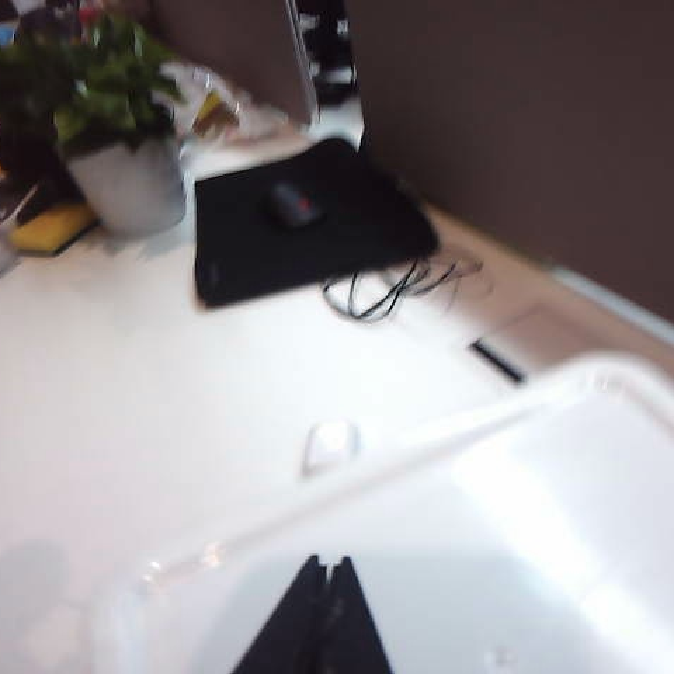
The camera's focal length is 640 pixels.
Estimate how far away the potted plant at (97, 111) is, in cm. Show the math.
Physical span ~ 18.5 cm
Opposite edges: (61, 156), (155, 41)
Span in pixels = sqrt((155 - 61)**2 + (156 - 41)**2) = 149 px
Distance = focal length * physical span / span in pixels = 640 * 18.5 / 149 = 79.5 cm
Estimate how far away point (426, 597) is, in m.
0.402
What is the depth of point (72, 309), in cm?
77.0
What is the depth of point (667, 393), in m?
0.524
